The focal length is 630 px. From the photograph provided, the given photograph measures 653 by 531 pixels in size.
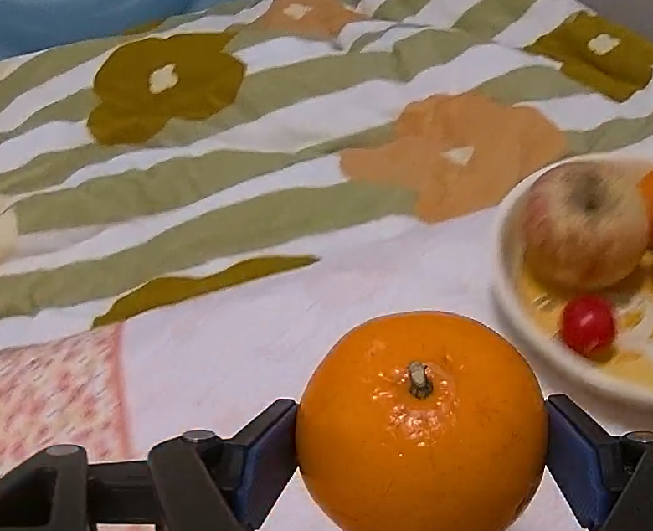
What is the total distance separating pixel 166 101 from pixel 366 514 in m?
0.854

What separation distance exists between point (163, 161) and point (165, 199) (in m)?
0.073

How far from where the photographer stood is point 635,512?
73mm

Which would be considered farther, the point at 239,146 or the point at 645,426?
the point at 239,146

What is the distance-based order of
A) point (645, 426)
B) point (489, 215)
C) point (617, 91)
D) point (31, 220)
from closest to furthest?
point (645, 426), point (489, 215), point (31, 220), point (617, 91)

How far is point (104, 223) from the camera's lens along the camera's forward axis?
0.750m

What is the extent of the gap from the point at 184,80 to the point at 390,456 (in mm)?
865

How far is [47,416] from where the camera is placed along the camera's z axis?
1.085ft

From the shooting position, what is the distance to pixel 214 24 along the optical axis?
3.674 feet

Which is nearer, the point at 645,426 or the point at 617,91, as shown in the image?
the point at 645,426

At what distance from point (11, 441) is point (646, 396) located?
339 mm

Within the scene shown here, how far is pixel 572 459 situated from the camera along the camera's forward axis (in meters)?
0.113

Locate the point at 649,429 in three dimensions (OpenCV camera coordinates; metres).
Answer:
(0.158, 0.082, 0.272)

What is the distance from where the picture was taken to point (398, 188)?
0.712 metres

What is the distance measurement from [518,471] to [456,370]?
25mm

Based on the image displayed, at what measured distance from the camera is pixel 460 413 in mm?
122

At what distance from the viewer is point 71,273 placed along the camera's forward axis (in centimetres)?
70.9

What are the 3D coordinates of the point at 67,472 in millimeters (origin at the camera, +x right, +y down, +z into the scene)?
(-43, 33, 92)

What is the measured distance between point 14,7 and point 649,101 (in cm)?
133.0

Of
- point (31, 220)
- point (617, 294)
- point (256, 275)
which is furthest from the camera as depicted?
point (31, 220)

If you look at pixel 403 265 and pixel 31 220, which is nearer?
pixel 403 265

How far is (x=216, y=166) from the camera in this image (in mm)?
787

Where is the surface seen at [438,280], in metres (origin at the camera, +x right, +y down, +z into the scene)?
(0.066, 0.009, 0.366)
